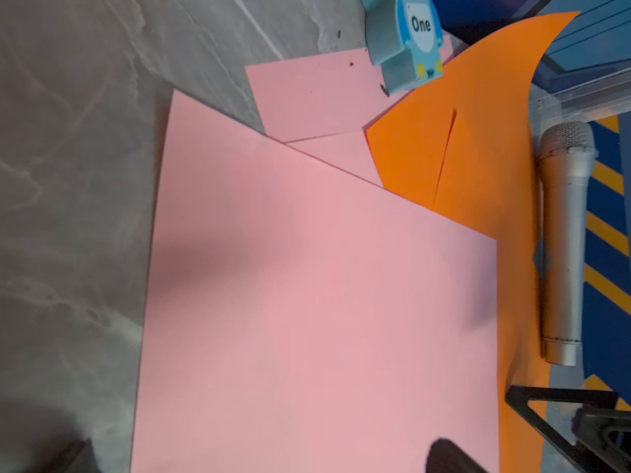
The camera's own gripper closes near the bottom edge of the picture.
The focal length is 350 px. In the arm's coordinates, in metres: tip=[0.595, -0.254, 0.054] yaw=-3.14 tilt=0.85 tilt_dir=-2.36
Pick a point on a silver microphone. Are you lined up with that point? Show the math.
Silver microphone: pixel (561, 240)
Where the gripper would land, going straight down: (205, 426)
Gap right in the picture: about 0.411 m
Gap up in the picture: about 0.093 m
Picture right, in the arm's axes = (cos(yaw), sin(yaw)) = (cos(-3.14), sin(-3.14)) = (-1.000, -0.002)
Picture up, in the arm's axes = (-sin(yaw), cos(yaw)) = (0.002, -1.000)
Move = gap right * picture right + gap up * picture up = 0.411 * (-1.000, -0.002) + 0.093 * (0.002, -1.000) = (-0.411, -0.094) m
New position = tip + move = (0.595, -0.254) + (-0.411, -0.094) = (0.184, -0.348) m
Distance to move = sqrt((-0.411)^2 + (-0.094)^2) = 0.422 m
Lined up (within 0.02 m)? 0.422 >= 0.02, so no
